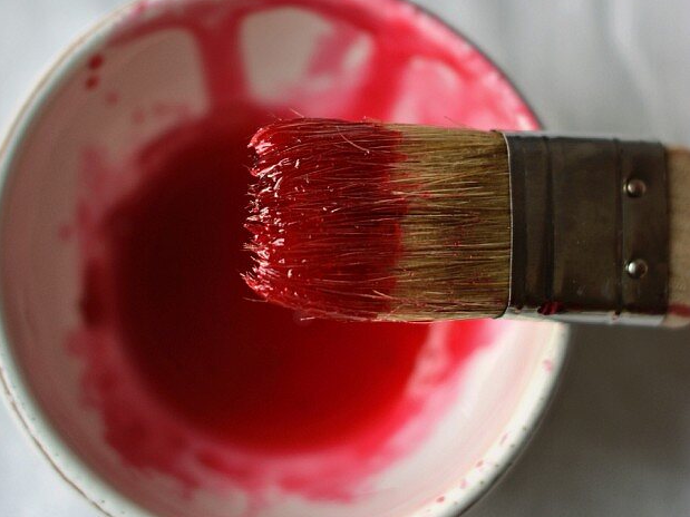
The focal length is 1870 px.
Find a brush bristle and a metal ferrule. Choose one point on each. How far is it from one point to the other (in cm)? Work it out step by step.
Brush bristle: pixel (380, 220), depth ~ 35.9 cm
Metal ferrule: pixel (588, 227), depth ~ 35.0 cm
Gap across the image ~ 3.8 cm
Depth gap = 35.9 - 35.0 = 0.9 cm
Total distance = sqrt(gap across the image**2 + depth gap**2) = sqrt(3.8**2 + 0.9**2) = 3.9 cm
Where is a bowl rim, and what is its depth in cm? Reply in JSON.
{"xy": [93, 478], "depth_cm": 37.1}
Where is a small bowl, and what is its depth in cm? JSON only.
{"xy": [165, 98], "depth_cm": 43.2}
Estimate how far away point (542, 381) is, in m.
0.373
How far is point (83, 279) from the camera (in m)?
0.416
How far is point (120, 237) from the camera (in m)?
0.424
